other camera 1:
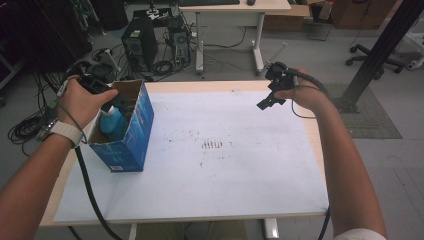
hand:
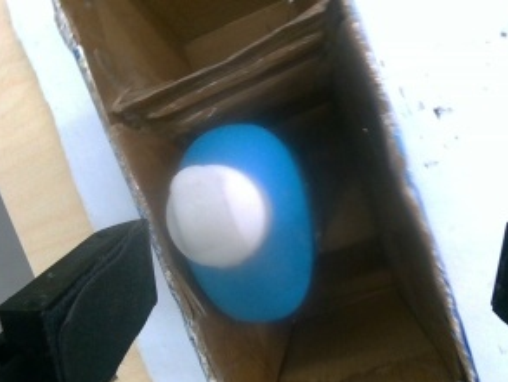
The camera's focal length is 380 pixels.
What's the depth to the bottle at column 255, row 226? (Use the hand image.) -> 11.8 centimetres.
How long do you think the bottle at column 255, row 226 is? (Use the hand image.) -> 8.1 centimetres.
